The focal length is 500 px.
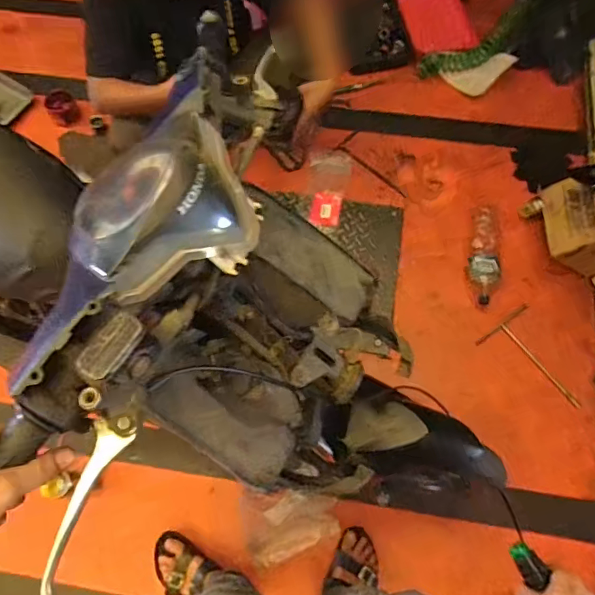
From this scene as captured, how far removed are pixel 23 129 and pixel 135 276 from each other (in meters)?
1.86

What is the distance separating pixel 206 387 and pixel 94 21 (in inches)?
45.39

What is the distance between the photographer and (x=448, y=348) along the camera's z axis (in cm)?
154.7

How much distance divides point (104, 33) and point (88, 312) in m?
1.23

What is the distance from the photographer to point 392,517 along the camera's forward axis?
1.29 m

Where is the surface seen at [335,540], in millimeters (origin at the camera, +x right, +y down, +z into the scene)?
(101, 641, 1307)

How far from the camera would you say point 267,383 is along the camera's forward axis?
22.39 inches

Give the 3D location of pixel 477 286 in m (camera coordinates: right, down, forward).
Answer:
(0.554, -0.033, 1.524)

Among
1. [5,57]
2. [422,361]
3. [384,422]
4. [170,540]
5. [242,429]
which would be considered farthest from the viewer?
[5,57]

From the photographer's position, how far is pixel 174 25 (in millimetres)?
1352

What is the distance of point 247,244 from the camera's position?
0.47 meters

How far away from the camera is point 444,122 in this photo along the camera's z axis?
6.665ft

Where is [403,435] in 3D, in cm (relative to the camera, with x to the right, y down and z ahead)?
(18.9, 24.5, 88.2)

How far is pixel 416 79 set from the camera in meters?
1.95

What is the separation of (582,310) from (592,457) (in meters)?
0.42

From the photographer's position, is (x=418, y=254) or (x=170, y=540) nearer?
(x=170, y=540)

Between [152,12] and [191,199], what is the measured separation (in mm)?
1164

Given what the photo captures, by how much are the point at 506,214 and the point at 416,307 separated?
18.01 inches

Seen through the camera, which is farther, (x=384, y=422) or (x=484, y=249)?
(x=484, y=249)

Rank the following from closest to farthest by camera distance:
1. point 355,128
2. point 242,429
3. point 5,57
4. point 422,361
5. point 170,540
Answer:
point 242,429 → point 170,540 → point 422,361 → point 355,128 → point 5,57

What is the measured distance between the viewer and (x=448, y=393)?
5.093 ft

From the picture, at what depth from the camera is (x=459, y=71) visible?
6.484 feet

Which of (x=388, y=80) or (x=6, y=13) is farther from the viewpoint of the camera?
(x=6, y=13)
